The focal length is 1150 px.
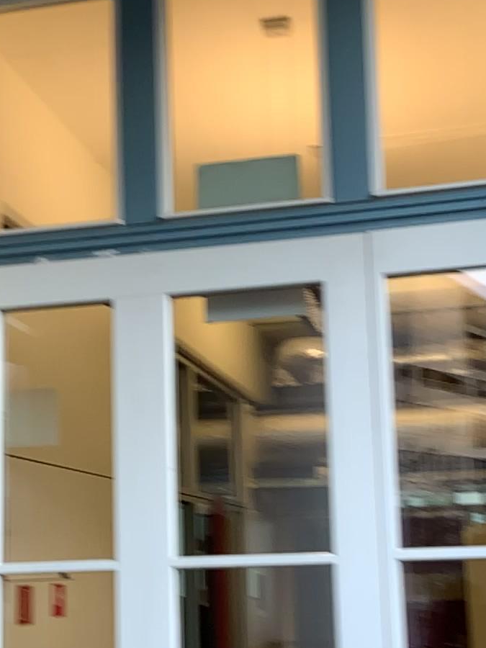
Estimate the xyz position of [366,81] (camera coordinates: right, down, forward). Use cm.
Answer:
(36, -70, 340)

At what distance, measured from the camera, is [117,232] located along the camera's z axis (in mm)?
3409

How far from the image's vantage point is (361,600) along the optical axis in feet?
9.78

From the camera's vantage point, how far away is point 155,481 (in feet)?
10.5

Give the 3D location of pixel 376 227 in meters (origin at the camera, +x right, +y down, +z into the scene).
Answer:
(0.37, -0.26, 3.20)

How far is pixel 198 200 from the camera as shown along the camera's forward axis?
343cm

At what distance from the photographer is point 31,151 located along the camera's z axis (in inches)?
170

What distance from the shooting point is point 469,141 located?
4.83 m

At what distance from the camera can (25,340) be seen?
4.15 m

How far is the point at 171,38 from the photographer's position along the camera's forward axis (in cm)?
411

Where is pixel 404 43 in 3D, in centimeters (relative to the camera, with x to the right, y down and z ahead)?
(57, -99, 416)

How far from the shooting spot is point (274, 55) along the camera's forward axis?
14.2 feet
